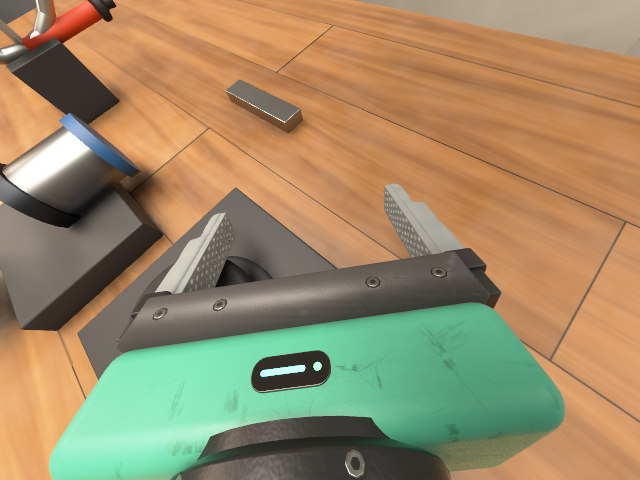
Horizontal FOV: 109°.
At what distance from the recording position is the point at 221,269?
140mm

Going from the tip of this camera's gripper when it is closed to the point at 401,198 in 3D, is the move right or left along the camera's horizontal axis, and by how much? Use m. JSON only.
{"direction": "right", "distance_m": 0.058}

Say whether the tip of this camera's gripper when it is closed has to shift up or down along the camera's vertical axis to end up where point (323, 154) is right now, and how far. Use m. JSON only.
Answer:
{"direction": "up", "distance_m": 0.083}

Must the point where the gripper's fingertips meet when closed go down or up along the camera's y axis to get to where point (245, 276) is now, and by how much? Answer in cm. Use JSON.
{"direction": "down", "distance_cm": 4.4}

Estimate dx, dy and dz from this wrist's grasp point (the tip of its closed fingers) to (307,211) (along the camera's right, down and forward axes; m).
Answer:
(-0.004, -0.010, 0.083)

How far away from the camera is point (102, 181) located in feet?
0.818

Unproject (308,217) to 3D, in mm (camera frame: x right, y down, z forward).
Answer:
(-12, -24, 243)

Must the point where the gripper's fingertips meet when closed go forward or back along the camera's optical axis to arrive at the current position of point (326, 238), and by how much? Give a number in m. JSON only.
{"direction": "forward", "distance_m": 0.067}

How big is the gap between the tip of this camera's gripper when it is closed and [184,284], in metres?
0.089

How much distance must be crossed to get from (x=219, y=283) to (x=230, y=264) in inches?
0.54

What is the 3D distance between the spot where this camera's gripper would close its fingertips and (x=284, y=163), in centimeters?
14.2

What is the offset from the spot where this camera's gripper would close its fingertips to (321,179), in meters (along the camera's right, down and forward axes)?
(0.011, -0.049, 0.098)

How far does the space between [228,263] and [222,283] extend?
0.54 inches

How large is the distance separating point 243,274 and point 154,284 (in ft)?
0.206

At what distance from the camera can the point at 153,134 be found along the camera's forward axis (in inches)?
13.69

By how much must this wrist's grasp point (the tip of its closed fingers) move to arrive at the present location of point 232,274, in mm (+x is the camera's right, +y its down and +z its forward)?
(-47, 43, -16)

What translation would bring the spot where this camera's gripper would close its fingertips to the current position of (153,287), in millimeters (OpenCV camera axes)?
(-102, 53, -10)

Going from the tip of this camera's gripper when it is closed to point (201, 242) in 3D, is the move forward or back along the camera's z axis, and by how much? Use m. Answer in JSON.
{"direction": "back", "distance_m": 0.032}

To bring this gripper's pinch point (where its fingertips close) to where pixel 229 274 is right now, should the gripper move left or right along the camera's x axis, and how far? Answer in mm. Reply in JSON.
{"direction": "left", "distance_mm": 49}

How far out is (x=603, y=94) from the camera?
0.245m
